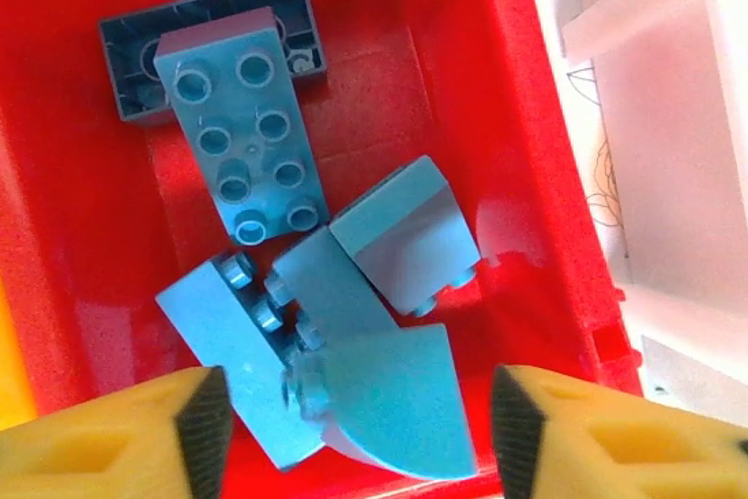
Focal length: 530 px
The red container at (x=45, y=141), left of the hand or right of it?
left
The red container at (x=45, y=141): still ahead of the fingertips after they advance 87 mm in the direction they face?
no
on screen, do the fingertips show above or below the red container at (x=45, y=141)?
below
